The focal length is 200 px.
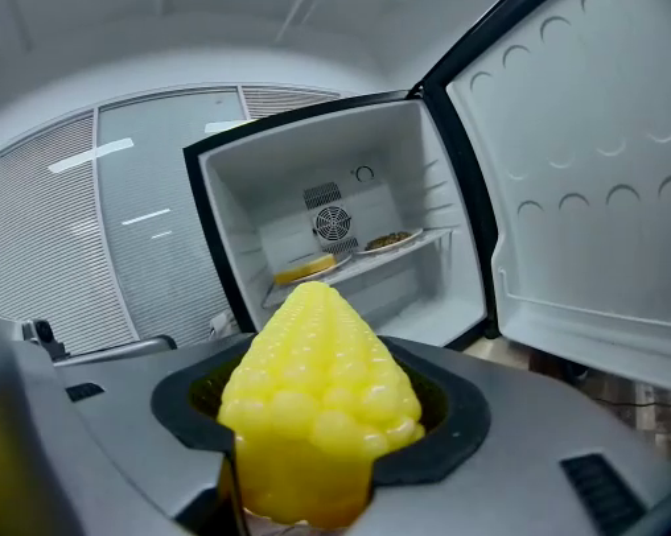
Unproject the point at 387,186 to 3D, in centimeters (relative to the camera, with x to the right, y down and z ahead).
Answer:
(13.4, -20.0, 46.8)

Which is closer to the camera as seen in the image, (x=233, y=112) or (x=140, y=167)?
(x=140, y=167)

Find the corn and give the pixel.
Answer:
(316, 390)

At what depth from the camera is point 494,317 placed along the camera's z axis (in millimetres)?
316

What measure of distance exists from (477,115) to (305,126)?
0.242m

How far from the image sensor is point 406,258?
51.0 centimetres

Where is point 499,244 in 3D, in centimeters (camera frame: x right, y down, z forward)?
(22.8, -2.5, 23.6)

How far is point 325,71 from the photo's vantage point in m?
1.511

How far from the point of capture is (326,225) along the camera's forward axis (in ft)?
1.489

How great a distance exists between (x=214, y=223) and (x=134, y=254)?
1.177 meters

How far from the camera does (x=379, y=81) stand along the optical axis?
6.254 ft

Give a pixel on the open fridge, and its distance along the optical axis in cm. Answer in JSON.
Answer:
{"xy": [289, 192], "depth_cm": 43.4}

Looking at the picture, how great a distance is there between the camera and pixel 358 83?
5.704ft

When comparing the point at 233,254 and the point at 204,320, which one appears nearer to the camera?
the point at 233,254

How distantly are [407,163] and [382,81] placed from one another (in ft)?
8.992

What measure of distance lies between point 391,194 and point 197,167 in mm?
420

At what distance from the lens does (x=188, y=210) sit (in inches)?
38.51

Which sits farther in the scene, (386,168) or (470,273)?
(386,168)

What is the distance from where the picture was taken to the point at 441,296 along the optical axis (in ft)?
1.436
